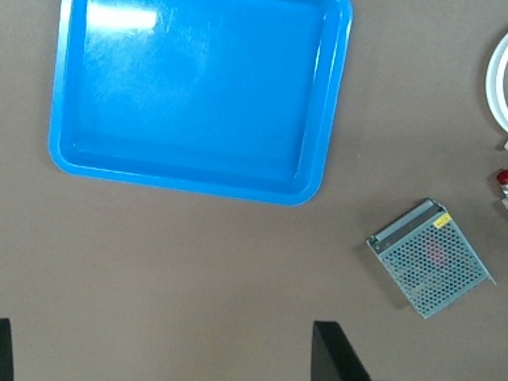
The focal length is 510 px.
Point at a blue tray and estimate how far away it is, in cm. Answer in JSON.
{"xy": [199, 70], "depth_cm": 62.6}
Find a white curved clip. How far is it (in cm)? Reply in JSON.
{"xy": [495, 81], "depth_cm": 60.9}
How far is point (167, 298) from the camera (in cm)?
68.1
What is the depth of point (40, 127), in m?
0.64
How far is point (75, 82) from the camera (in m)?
0.62
